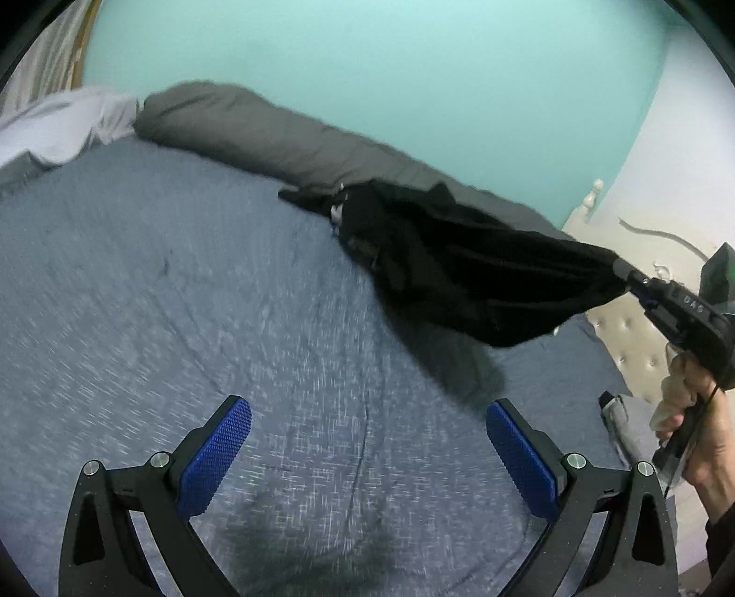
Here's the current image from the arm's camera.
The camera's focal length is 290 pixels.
I want to know how far the long grey bolster at 274,130 is from the camera. [cm] Roughly is fine. Reply in plain English.
Answer:
The picture puts the long grey bolster at 274,130 at a depth of 71 centimetres.
Please report the distance between the lens and the spot at 457,370. [cm] Roughly is fine. Reply in plain English.
Answer:
The spot at 457,370 is at a depth of 48 centimetres.
camera-to-spot at 159,115 minus camera-to-bed at 180,298 in cm? Roughly is fine. Reply in plain English.
Answer:
The extra depth of the spot at 159,115 over the bed at 180,298 is 25 centimetres.
Which object has the greater depth, the spot at 551,150 or the spot at 283,203? Reply in plain English.
Answer:
Of the spot at 551,150 and the spot at 283,203, the more remote from the camera is the spot at 551,150.
Length of the straight line joining the spot at 283,203 and the spot at 551,150 in cm? Roughly is fine. Reply in plain English.
Answer:
As the crow flies, the spot at 283,203 to the spot at 551,150 is 119 centimetres.
In terms of distance to the camera, which is greater: the spot at 153,283 or the spot at 383,515? Reply in plain English.
Answer:
Comparing how far the spot at 153,283 and the spot at 383,515 are from the camera, the farther is the spot at 153,283.
What distance separates the spot at 287,351 from the camera in cm? Roughly is fine. Reply in plain English.
Answer:
The z-distance from the camera to the spot at 287,351 is 36 centimetres.
Let me check the distance from the long grey bolster at 274,130 to the bed at 180,298. [cm] Roughly is fine. Reply in plain English.
Answer:
A straight line from the long grey bolster at 274,130 to the bed at 180,298 would be 62 centimetres long.
